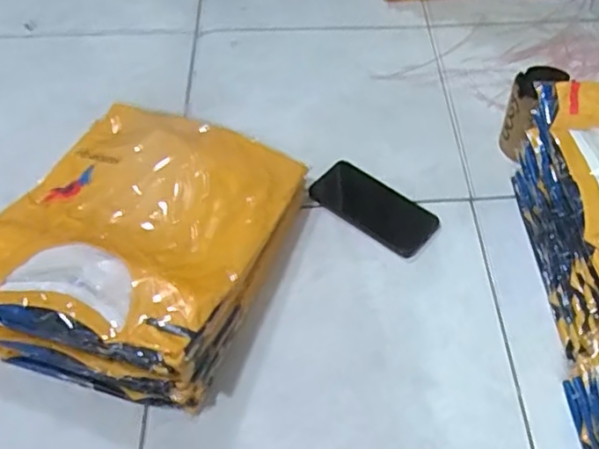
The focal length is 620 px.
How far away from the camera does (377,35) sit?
1085mm

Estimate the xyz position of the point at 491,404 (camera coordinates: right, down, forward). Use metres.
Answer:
(0.210, 0.198, 0.654)

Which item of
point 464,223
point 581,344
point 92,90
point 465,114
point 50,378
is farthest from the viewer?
point 92,90

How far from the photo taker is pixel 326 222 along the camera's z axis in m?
0.797

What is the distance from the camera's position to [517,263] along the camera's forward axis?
75.1 centimetres

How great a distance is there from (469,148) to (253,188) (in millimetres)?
370

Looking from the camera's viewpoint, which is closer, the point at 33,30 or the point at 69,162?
the point at 69,162

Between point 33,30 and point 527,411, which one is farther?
point 33,30

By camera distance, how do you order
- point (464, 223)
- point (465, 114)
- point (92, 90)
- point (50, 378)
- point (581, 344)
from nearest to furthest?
point (581, 344) < point (50, 378) < point (464, 223) < point (465, 114) < point (92, 90)

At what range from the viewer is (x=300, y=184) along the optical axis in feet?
2.580

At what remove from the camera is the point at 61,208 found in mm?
747

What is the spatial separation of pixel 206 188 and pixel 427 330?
12.24 inches

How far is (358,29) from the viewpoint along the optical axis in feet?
3.610

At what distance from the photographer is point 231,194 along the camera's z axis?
2.418 ft

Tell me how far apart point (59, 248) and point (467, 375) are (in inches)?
18.10

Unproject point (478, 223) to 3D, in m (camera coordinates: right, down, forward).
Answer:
(0.238, -0.001, 0.797)

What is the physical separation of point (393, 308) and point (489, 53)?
20.93 inches

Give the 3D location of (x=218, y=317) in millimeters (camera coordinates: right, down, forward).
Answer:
(-81, 96, 646)

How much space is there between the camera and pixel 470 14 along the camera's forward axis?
1090mm

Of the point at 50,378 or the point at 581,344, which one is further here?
the point at 50,378

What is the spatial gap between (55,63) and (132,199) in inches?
17.92

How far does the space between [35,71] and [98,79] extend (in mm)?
92

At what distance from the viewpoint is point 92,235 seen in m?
0.704
